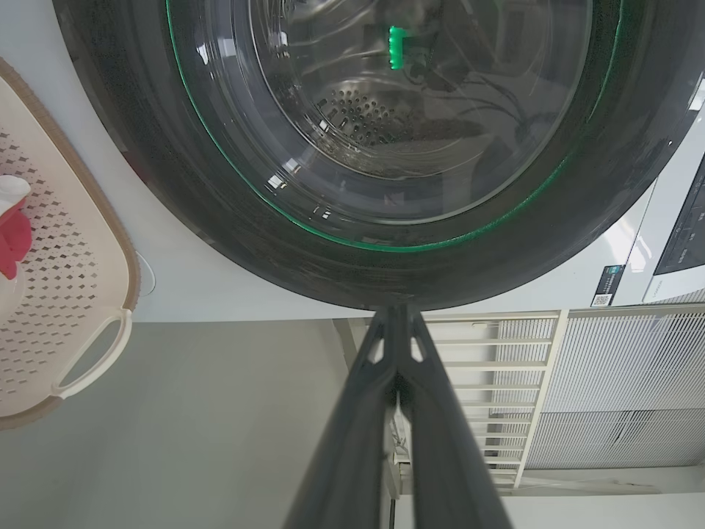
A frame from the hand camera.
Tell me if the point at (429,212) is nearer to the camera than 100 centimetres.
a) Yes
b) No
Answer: a)
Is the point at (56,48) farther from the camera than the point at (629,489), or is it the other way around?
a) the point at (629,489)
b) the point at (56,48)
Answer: a)
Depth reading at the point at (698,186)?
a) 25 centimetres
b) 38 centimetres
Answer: b)
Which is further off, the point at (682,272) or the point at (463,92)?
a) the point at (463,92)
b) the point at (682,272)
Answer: b)
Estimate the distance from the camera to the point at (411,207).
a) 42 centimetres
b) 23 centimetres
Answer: a)
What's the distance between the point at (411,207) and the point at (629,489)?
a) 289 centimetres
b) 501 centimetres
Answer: a)
